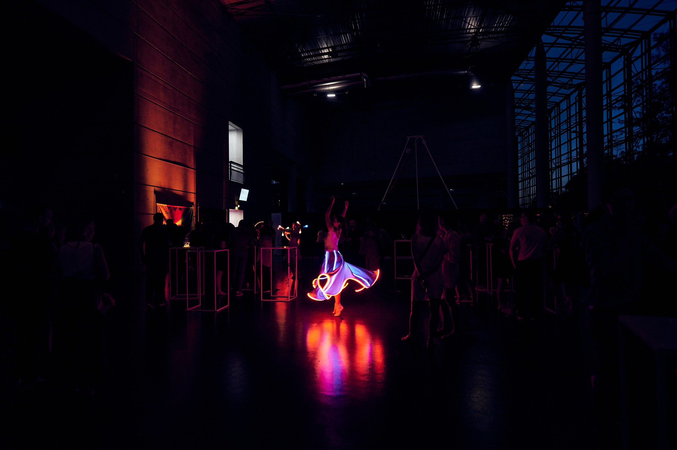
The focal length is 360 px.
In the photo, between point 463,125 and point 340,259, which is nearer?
point 340,259

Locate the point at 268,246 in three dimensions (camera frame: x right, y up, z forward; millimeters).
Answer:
(-1700, -525, 8883)

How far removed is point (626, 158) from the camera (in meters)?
17.3

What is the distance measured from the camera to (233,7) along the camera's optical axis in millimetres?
16172

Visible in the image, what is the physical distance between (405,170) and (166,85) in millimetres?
17452

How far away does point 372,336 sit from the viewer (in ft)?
17.5

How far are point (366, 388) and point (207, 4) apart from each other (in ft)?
54.6

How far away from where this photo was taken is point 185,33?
1362 centimetres

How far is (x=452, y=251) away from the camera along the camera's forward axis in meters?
5.42

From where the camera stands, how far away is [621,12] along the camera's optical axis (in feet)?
49.8

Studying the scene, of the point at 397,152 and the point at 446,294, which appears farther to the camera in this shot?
the point at 397,152

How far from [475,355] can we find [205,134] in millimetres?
13761

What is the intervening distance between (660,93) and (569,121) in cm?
1013

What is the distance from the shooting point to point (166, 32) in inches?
493

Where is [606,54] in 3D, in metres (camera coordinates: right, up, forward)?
(13.91, 8.85, 18.91)

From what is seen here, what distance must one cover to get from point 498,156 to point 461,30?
9.42 meters

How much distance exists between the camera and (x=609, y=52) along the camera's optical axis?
60.9 ft

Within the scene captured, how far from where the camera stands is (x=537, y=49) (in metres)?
19.4

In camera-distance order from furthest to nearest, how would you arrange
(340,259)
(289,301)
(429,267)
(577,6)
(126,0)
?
(577,6)
(126,0)
(289,301)
(340,259)
(429,267)

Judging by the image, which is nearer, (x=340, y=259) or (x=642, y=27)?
(x=340, y=259)

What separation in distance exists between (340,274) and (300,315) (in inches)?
45.7

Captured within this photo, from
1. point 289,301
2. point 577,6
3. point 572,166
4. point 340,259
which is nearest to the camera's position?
point 340,259

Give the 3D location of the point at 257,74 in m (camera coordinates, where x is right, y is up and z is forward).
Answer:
(-4.33, 8.04, 19.41)
